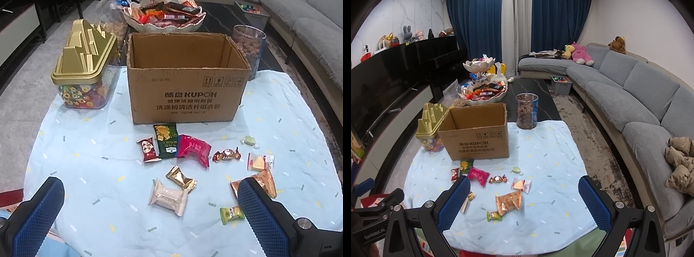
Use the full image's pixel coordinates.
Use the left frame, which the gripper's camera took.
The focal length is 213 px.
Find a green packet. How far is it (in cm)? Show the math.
Location: (166, 139)
Opposite edges: (157, 142), (178, 138)
Apparent size = √((178 - 157)² + (142 - 138)²) = 21 px
Real size ≈ 4.5 cm
Distance = focal length × real size / apparent size = 213 × 4.5 / 21 = 45.6 cm
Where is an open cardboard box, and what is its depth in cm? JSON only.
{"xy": [186, 81], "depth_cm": 38.1}
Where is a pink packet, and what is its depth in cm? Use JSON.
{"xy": [193, 150], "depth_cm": 39.5}
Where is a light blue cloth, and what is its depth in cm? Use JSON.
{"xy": [91, 167], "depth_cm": 40.4}
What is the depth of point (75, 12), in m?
2.135
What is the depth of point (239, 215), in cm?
31.9
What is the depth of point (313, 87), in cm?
114.6
